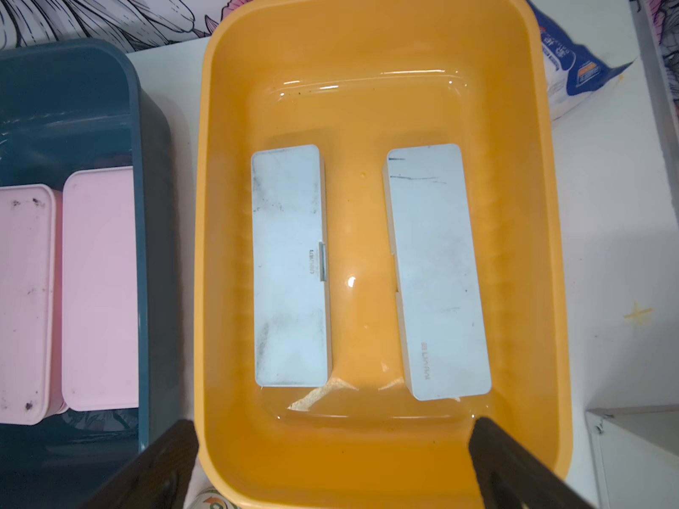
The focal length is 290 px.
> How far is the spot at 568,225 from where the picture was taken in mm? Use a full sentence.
The estimated depth of the spot at 568,225 from the camera is 259 mm.
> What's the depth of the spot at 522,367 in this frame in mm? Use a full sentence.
From where the picture was taken, the spot at 522,367 is about 216 mm away.
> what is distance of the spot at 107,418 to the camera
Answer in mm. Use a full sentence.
Seen from the camera, the spot at 107,418 lies at a depth of 270 mm.
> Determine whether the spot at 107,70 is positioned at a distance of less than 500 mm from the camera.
Yes
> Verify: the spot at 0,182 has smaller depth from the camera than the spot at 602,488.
No
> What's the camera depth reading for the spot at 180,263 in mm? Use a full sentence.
Along the camera's viewing axis, the spot at 180,263 is 281 mm out.
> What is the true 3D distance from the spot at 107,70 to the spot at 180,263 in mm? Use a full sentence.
The vector from the spot at 107,70 to the spot at 180,263 has a length of 171 mm.
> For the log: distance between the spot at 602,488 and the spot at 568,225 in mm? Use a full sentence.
The spot at 568,225 lies at a distance from the spot at 602,488 of about 198 mm.
